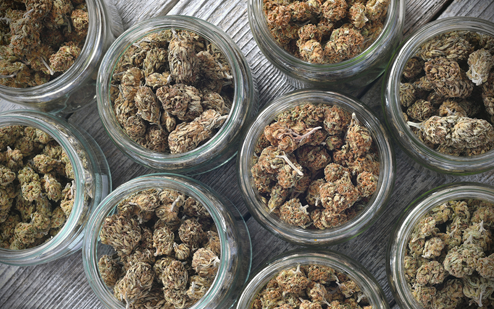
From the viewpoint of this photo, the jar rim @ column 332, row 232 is twenty-five centimetres away.
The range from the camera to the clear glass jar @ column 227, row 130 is twenty-five centimetres.
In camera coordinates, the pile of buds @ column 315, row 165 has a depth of twenty-five centimetres.
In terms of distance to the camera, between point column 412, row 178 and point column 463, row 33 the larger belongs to point column 412, row 178.
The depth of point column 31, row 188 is twenty-seven centimetres.
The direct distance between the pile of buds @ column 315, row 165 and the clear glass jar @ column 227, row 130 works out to five centimetres.
